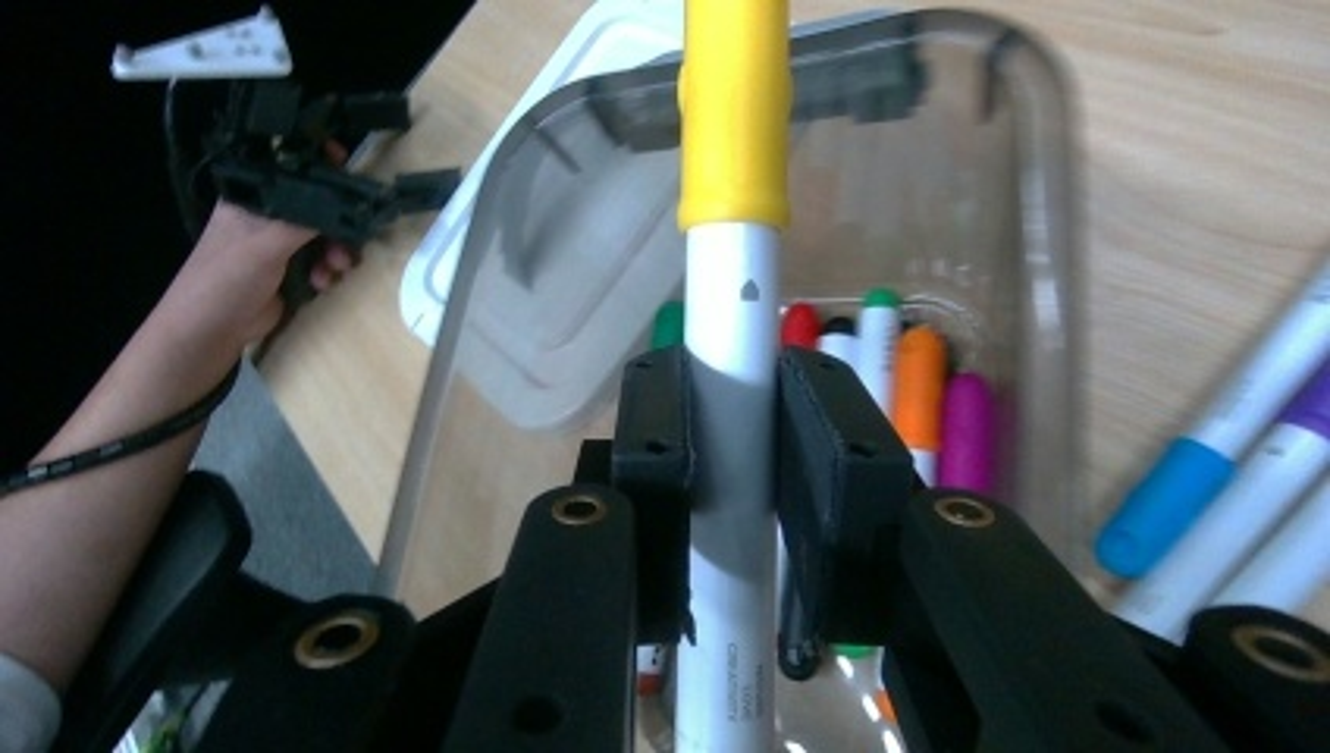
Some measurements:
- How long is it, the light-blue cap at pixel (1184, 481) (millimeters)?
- Around 47 mm long.
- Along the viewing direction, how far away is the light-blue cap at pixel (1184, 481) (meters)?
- Roughly 0.207 m.
